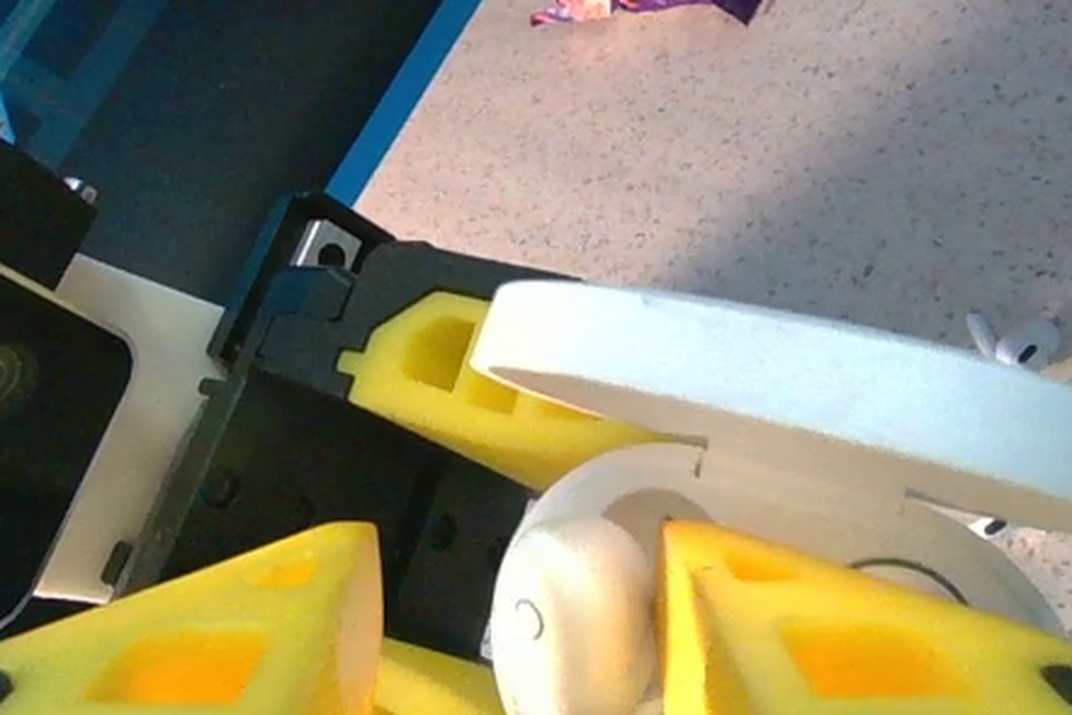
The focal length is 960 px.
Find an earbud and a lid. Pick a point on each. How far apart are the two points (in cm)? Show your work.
Earbud: at (574, 616), depth ≈ 9.2 cm
Lid: at (796, 392), depth ≈ 7.3 cm
Difference across the image ≈ 3.0 cm
Depth difference = 9.2 − 7.3 = 1.9 cm
Total distance = √(difference across the image² + depth difference²) = √(3.0² + 1.9²) = 3.6 cm
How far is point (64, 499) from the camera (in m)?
0.13
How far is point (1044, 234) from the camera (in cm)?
32.6
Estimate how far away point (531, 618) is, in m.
0.10
